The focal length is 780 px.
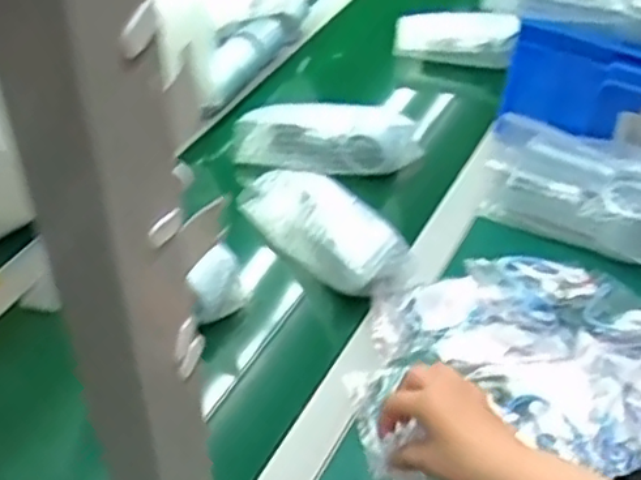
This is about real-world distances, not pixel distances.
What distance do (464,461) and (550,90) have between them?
521mm

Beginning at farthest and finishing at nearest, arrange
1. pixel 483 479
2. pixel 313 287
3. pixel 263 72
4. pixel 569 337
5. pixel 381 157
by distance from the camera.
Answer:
pixel 263 72 → pixel 381 157 → pixel 313 287 → pixel 569 337 → pixel 483 479

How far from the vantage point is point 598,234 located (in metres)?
0.814

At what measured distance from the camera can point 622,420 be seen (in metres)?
0.652

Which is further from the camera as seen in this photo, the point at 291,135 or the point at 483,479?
the point at 291,135

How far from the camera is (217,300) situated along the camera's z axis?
72.6 cm

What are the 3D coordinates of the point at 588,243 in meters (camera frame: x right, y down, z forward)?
(0.280, 0.003, 0.830)

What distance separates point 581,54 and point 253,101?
496 mm

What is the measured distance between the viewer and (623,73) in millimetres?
827

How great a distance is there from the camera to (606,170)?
84.6cm

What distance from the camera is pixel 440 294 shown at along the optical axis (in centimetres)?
77.2

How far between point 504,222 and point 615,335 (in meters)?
0.204

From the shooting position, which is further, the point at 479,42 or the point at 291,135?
the point at 479,42

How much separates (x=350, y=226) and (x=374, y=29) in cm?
40.9

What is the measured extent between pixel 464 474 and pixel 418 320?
0.790ft

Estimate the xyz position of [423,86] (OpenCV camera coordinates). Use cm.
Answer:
(15.2, -22.7, 116.5)

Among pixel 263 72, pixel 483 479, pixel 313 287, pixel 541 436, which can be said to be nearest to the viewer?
pixel 483 479

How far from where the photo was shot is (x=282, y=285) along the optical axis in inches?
33.45

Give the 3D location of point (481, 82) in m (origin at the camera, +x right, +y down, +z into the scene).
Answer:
(0.222, -0.218, 1.093)

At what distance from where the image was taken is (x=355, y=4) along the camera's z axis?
1.082 meters

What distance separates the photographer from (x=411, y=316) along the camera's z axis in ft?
2.443

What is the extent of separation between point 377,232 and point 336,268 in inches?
2.15
